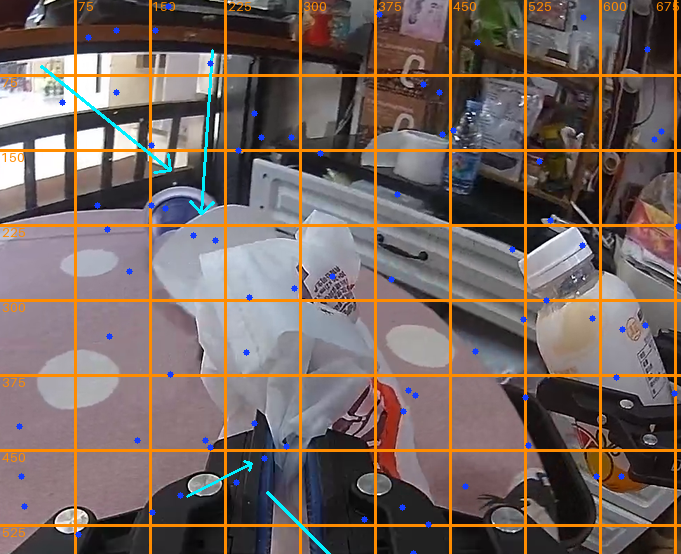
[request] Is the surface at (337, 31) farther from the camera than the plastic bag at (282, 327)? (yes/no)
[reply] Yes
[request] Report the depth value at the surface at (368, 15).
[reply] Approx. 43.7 in
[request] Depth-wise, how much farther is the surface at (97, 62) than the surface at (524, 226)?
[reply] Approx. 12.4 in
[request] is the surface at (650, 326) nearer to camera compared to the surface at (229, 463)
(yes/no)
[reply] No
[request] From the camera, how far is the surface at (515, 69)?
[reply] Approx. 36.9 in
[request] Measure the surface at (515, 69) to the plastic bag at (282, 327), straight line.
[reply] Approx. 42.8 in
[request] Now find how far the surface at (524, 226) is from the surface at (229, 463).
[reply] Approx. 30.8 in
